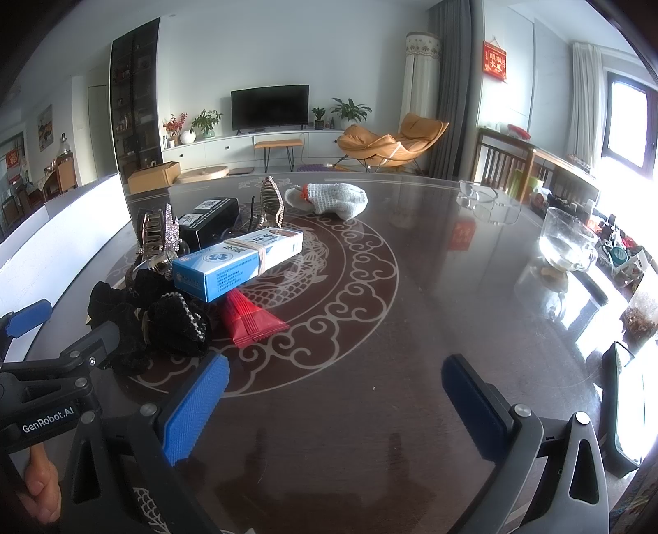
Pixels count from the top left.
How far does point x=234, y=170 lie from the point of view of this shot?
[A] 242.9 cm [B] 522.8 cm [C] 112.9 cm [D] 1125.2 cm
A
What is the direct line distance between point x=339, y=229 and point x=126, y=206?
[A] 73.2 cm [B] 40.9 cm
B
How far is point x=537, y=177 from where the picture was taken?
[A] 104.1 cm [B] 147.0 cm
B
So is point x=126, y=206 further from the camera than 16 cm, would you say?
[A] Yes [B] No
A
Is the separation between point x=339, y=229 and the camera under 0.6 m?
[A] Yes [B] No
A
